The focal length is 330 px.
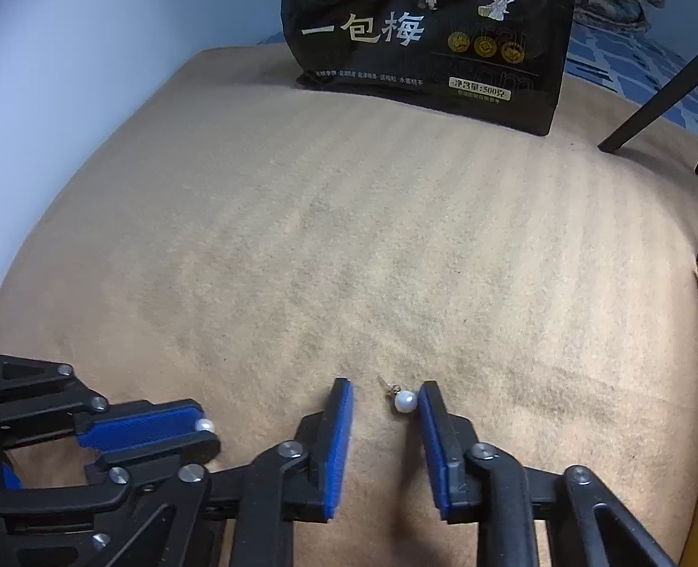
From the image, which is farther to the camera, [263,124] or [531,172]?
[263,124]

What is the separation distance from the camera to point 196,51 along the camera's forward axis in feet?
1.335

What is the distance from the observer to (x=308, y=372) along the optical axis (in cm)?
13.2

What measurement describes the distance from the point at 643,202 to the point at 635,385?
0.446 feet

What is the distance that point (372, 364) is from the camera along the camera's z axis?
12.9 cm

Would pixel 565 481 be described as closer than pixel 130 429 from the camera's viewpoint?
Yes

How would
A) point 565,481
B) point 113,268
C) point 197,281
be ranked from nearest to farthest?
point 565,481 < point 197,281 < point 113,268

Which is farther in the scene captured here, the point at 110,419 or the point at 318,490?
the point at 110,419

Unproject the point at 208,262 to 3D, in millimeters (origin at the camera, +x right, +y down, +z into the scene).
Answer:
(-80, -13, 175)

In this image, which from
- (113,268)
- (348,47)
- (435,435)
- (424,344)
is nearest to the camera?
(435,435)

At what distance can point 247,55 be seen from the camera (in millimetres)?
373

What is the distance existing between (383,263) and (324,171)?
3.21 inches

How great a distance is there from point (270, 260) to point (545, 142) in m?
0.201

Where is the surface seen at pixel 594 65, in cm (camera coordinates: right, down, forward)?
(35.1, -33.8, 30.2)

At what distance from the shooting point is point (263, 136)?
0.776 feet

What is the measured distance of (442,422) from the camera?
0.089 m

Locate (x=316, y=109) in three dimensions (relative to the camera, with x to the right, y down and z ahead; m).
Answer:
(-0.030, -0.145, 0.246)

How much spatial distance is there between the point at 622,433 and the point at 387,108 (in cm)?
25.8

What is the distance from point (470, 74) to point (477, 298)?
0.563 ft

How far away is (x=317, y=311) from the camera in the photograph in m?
0.147

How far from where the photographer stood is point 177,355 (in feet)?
0.485

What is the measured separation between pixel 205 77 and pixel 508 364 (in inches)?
18.96

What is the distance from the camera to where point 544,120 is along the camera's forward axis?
18.3 centimetres
